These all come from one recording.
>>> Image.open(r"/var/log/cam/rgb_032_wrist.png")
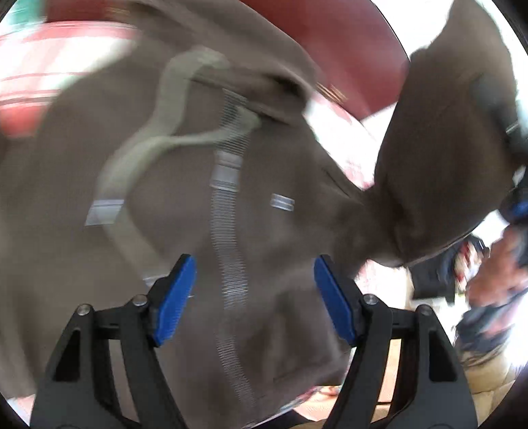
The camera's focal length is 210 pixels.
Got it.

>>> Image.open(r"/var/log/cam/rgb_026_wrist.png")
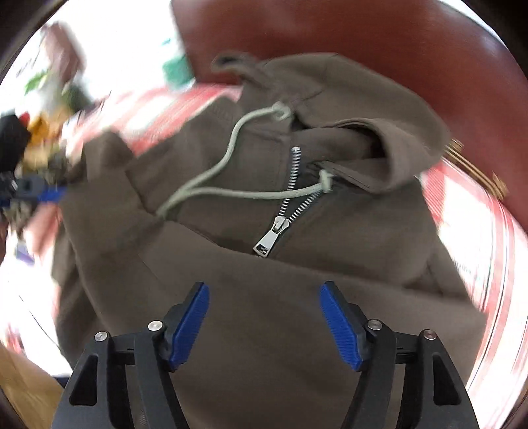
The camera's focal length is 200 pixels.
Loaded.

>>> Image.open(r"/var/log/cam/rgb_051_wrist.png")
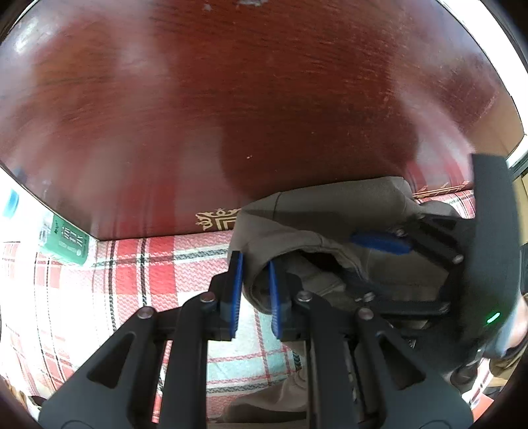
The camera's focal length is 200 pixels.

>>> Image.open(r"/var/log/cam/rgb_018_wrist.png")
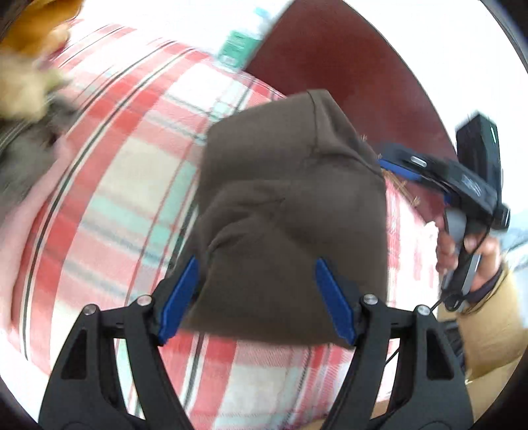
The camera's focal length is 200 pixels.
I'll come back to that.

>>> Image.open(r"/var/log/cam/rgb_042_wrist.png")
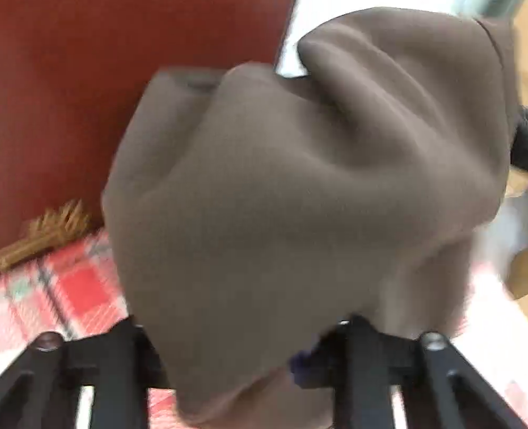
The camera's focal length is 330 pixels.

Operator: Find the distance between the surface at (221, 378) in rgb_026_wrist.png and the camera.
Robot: 10.7 centimetres
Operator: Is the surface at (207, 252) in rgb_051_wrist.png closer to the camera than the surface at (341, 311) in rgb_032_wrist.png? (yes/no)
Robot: No
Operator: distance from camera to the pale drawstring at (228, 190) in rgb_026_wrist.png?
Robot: 18.9 centimetres
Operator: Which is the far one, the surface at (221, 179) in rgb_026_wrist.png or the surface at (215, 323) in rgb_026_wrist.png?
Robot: The surface at (221, 179) in rgb_026_wrist.png
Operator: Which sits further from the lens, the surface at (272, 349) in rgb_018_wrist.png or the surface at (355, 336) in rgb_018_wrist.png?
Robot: The surface at (272, 349) in rgb_018_wrist.png
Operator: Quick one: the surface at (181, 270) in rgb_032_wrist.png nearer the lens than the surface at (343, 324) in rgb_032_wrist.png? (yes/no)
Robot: No
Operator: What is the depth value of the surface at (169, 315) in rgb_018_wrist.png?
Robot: 6.9 centimetres
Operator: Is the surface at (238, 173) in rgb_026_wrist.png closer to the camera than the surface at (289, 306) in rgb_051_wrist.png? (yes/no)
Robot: No
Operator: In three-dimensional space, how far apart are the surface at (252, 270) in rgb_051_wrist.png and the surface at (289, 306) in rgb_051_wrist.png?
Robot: 4.4 centimetres
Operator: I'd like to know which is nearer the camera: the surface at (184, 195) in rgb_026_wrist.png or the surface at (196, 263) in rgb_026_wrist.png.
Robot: The surface at (196, 263) in rgb_026_wrist.png
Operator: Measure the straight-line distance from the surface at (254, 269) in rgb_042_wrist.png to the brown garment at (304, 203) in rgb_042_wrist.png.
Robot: 2.0 centimetres
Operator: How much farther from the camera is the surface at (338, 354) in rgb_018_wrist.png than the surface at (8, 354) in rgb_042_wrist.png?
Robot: 9.0 centimetres
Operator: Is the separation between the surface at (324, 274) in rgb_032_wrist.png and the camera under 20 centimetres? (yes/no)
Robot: Yes
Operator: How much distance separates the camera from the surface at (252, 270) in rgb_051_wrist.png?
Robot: 11.4 centimetres
